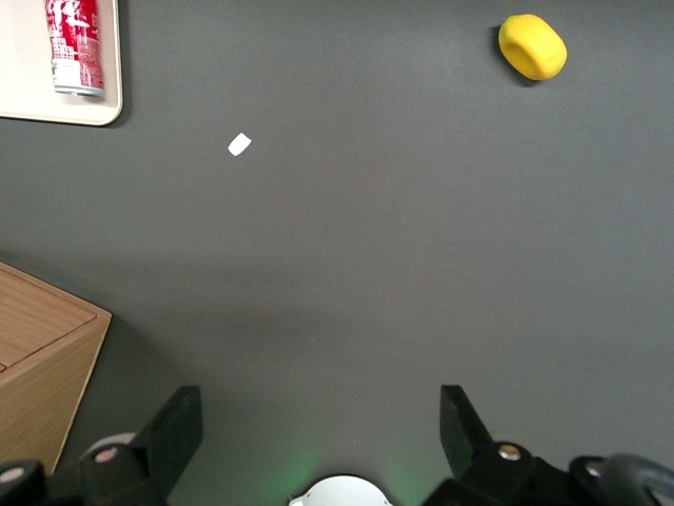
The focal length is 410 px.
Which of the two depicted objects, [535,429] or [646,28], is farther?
[535,429]

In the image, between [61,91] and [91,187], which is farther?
[91,187]

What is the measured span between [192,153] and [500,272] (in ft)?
1.463

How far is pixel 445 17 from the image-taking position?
48.4cm

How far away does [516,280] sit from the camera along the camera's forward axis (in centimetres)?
55.9

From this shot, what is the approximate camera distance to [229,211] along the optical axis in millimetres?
551

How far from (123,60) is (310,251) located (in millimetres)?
341

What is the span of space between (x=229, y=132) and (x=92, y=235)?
0.815ft

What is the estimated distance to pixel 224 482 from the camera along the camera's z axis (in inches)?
26.00

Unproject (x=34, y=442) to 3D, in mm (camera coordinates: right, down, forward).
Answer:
(-419, 257, 547)

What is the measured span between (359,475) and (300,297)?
1.030 feet

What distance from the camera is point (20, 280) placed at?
0.568 m

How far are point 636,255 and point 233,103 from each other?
22.53 inches

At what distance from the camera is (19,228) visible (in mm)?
571

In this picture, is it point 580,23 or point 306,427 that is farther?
point 306,427

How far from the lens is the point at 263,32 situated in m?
0.496

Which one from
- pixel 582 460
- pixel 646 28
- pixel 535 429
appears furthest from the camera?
pixel 535 429

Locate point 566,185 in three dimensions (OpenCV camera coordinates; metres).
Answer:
(0.292, -0.089, 0.525)

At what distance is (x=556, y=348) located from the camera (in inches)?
22.84

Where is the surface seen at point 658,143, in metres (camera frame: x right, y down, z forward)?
(0.401, -0.139, 0.509)

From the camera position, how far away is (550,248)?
0.546 metres

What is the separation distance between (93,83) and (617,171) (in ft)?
2.189

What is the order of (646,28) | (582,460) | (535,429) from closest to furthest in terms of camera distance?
1. (582,460)
2. (646,28)
3. (535,429)
